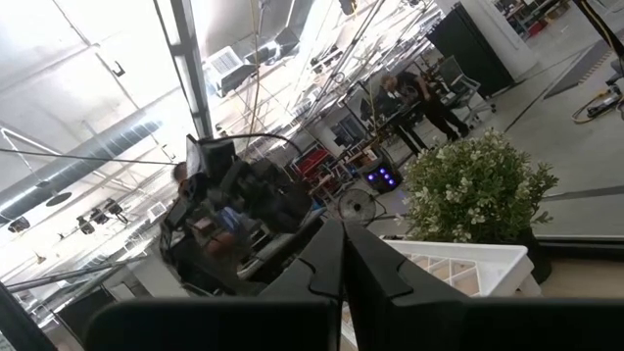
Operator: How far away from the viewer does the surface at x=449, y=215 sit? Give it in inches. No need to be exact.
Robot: About 16 in.
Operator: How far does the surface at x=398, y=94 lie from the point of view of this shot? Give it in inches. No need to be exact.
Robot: About 151 in.
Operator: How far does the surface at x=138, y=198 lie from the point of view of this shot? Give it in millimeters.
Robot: About 3800 mm.
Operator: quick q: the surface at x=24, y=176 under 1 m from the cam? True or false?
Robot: False.
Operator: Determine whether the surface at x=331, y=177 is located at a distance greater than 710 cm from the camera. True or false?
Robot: False.
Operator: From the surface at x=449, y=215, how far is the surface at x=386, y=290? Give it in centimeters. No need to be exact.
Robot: About 37 cm.
